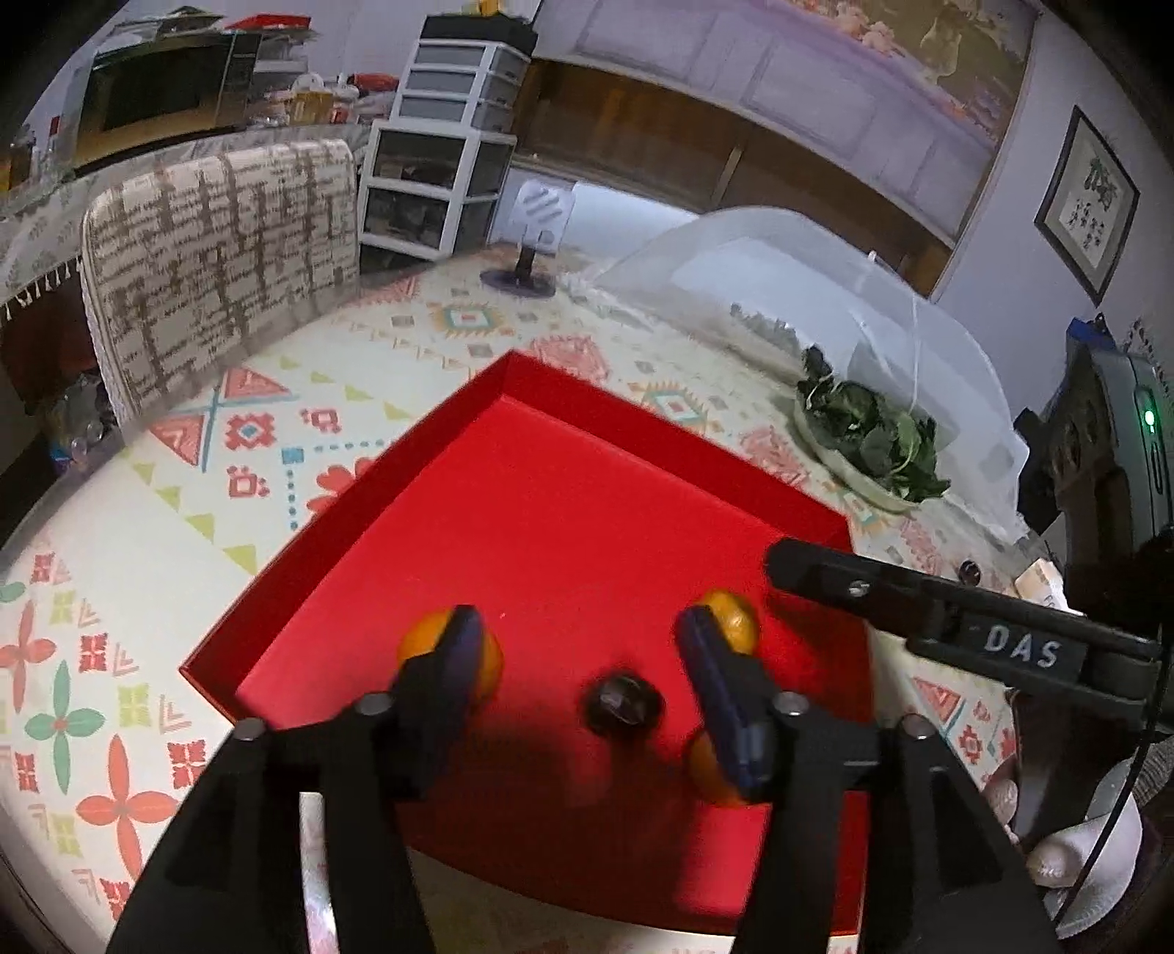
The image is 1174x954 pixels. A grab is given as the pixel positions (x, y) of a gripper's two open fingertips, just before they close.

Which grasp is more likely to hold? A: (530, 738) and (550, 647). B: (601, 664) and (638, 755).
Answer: B

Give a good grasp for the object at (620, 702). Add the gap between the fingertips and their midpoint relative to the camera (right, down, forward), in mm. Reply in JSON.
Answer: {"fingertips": [[618, 762], [622, 662]], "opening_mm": 41, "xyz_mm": [14, 78, 152]}

